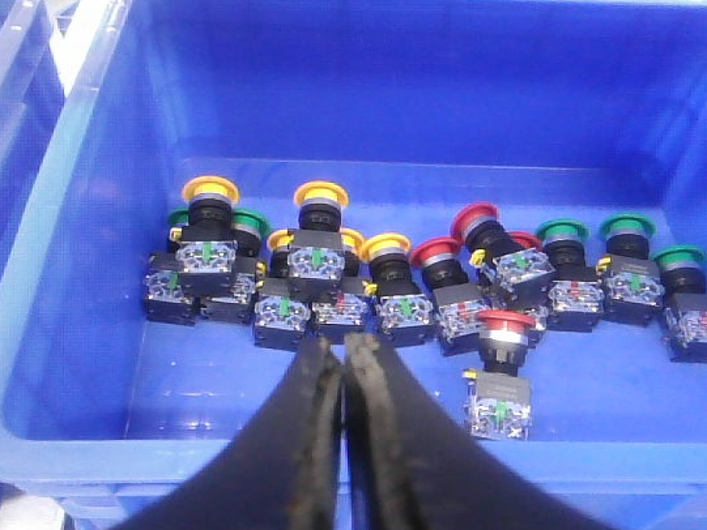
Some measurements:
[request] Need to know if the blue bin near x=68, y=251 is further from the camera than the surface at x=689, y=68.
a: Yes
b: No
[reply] b: No
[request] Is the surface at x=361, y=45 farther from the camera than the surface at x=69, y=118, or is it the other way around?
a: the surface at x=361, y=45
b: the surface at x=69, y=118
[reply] a: the surface at x=361, y=45
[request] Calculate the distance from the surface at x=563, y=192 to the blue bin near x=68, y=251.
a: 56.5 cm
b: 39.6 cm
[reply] b: 39.6 cm
